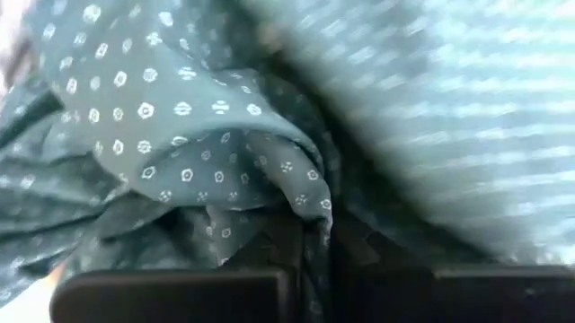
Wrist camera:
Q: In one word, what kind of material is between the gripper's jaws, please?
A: Fabric
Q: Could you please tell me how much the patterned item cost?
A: Sorry, the photo can't tell me.
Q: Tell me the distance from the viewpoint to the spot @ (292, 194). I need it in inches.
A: 3.3
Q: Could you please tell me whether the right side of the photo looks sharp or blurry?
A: It looks blurry.
